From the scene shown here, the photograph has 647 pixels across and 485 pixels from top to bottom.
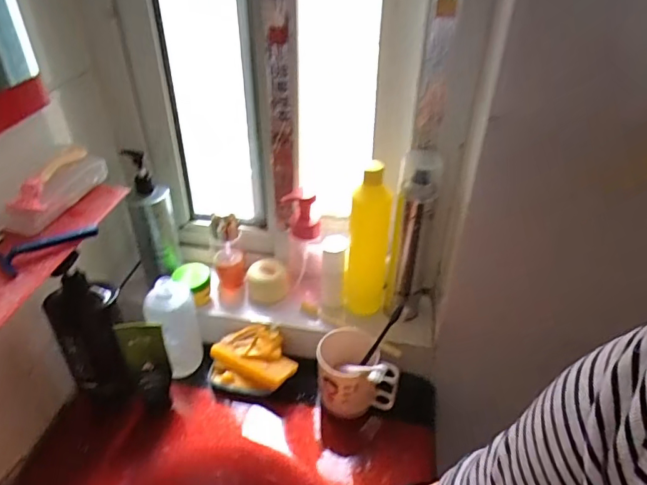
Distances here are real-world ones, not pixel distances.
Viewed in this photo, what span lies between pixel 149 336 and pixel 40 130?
0.40 meters

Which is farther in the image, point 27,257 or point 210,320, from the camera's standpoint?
point 210,320

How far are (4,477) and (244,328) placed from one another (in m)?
0.36

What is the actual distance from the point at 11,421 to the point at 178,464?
0.22m

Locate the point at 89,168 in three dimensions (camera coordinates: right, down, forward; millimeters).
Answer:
(-301, -95, 622)

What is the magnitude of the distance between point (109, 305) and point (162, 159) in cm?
27.7

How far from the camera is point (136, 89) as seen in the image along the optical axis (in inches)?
27.68

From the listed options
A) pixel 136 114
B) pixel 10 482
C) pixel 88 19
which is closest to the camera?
pixel 10 482

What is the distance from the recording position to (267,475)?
0.65 metres

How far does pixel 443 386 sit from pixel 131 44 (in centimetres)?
70.5

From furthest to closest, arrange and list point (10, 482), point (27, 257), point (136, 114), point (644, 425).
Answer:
point (136, 114), point (10, 482), point (27, 257), point (644, 425)

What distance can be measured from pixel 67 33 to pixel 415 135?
19.19 inches

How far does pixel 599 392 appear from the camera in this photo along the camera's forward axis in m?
0.24

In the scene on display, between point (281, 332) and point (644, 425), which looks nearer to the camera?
point (644, 425)

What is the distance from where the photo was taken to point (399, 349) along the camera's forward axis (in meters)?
0.72

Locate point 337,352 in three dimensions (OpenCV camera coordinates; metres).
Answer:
(0.020, 0.155, 0.704)

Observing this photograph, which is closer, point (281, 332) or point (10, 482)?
point (10, 482)

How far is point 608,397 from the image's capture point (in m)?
0.23

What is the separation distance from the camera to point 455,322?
76.5 cm

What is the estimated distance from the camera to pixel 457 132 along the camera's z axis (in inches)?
25.81

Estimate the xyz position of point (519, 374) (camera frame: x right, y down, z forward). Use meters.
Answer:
(0.314, 0.212, 0.822)

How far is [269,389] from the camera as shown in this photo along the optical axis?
2.321 feet

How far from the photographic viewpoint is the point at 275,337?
741mm
